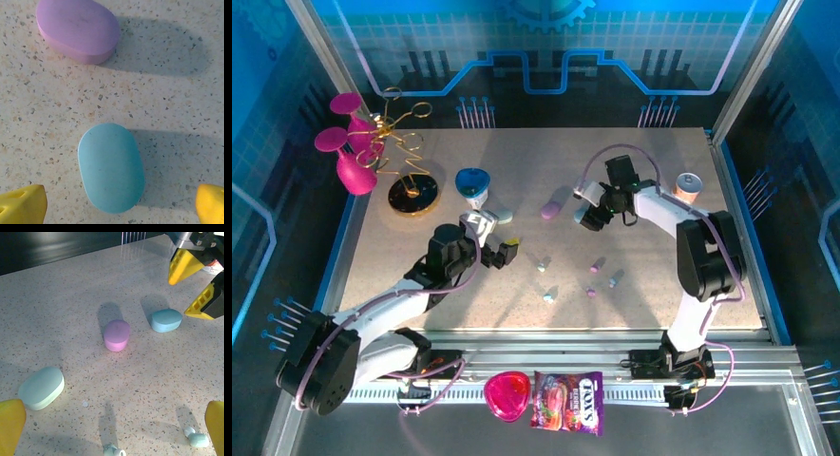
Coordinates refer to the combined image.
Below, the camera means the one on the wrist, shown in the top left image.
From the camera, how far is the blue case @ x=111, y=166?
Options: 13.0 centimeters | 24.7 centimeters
13.0 centimeters
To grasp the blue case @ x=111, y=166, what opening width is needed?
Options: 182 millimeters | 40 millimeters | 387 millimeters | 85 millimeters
40 millimeters
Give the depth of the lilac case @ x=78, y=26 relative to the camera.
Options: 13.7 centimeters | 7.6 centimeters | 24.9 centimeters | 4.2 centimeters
13.7 centimeters
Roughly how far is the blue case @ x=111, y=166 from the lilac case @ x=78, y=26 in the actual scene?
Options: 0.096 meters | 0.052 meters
0.096 meters
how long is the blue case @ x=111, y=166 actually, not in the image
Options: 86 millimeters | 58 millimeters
58 millimeters
